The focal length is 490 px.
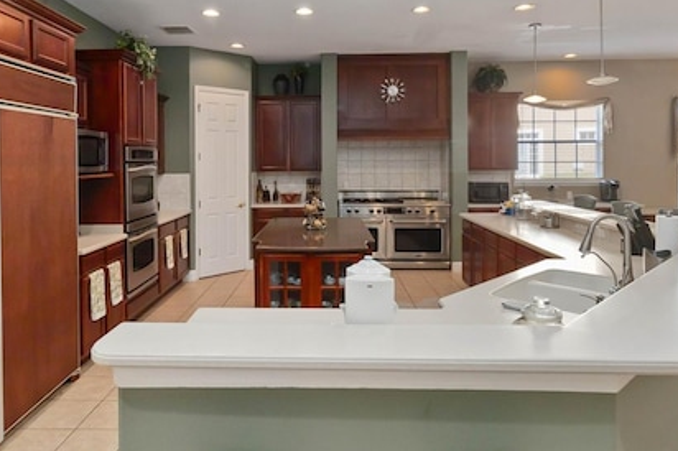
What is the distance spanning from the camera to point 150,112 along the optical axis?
458cm

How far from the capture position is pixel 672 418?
162 cm

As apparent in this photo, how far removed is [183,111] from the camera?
5617mm

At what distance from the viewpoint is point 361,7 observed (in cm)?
424

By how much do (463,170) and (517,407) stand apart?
5.23 meters

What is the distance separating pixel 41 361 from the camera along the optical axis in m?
2.68

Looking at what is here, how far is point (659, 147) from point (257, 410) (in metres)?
7.65

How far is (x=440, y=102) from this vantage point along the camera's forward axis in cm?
626

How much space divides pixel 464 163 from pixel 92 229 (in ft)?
14.2

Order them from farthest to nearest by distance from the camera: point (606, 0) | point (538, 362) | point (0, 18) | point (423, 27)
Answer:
point (423, 27) > point (606, 0) > point (0, 18) > point (538, 362)

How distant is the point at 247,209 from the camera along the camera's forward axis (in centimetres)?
646

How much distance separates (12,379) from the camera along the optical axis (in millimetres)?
2418

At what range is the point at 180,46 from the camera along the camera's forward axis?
5.57 metres

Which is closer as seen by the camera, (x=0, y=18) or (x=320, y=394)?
(x=320, y=394)

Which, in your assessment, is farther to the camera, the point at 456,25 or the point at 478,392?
the point at 456,25

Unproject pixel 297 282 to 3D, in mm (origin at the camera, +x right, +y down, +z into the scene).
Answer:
(-312, 403, 3625)

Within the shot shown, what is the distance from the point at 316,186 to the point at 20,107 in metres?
4.82

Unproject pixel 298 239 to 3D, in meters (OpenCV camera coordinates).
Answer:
(-0.31, 0.10, 3.74)

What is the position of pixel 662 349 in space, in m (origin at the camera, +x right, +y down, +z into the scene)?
(0.73, 0.28, 1.18)

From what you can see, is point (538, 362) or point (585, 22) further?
point (585, 22)

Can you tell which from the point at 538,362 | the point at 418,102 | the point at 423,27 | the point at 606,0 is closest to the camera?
the point at 538,362

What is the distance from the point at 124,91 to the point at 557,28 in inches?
170

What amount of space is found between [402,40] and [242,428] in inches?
199
